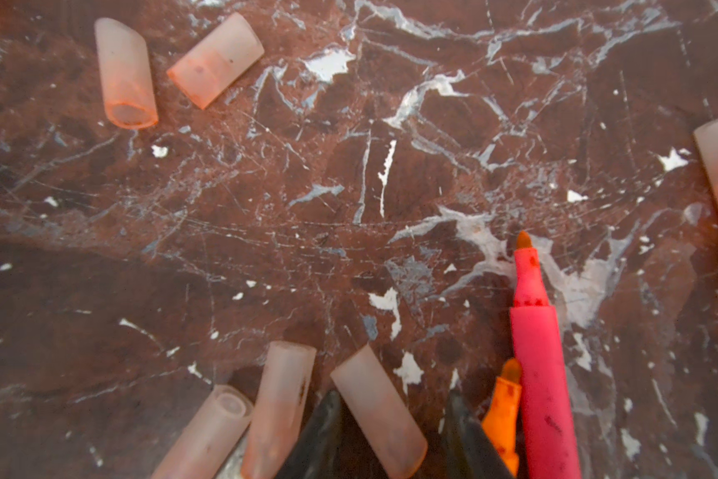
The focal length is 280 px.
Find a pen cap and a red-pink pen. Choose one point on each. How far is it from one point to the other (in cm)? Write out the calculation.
Pen cap: pixel (387, 424), depth ≈ 9.6 cm
Red-pink pen: pixel (551, 449), depth ≈ 8.6 cm
Difference across the image ≈ 5.0 cm
Depth difference = 9.6 − 8.6 = 1.0 cm
Distance = √(difference across the image² + depth difference²) = √(5.0² + 1.0²) = 5.1 cm
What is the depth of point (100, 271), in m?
0.104
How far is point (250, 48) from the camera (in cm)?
11.7
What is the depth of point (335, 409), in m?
0.084
